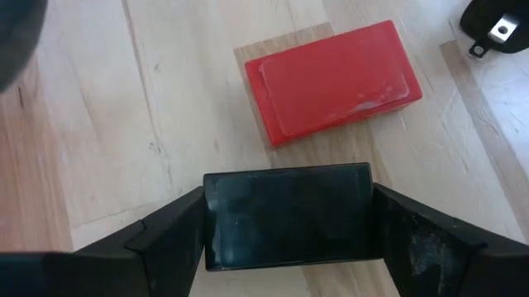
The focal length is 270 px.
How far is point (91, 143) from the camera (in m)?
0.115
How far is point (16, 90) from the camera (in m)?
0.119
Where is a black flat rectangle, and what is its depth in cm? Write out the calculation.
Position in the image: (285, 215)
Opposite edges: (203, 223), (373, 210)
Size in pixels = √((373 − 203)² + (223 − 210)²) = 170 px
Actual size ≈ 6.0 cm
Depth = focal length × actual size ÷ size in pixels = 270 × 6.0 ÷ 170 = 9.5 cm
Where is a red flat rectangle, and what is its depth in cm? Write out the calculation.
Position in the image: (335, 82)
Opposite edges: (257, 105), (408, 58)
Size in pixels = √((408 − 257)² + (105 − 58)²) = 158 px
Actual size ≈ 6.0 cm
Depth = focal length × actual size ÷ size in pixels = 270 × 6.0 ÷ 158 = 10.3 cm
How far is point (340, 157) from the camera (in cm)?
11.3
